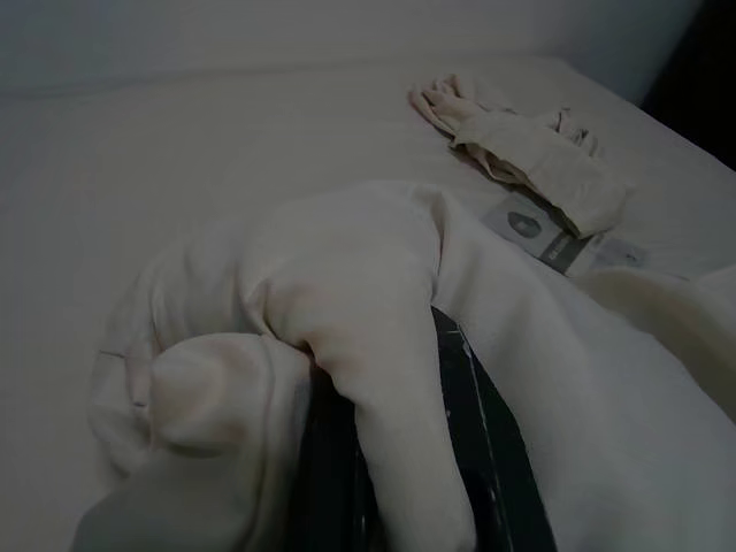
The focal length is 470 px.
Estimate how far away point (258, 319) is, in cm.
9.3
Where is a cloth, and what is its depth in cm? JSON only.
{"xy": [545, 154], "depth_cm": 67.9}
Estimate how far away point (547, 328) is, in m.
0.10
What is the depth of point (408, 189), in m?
0.14
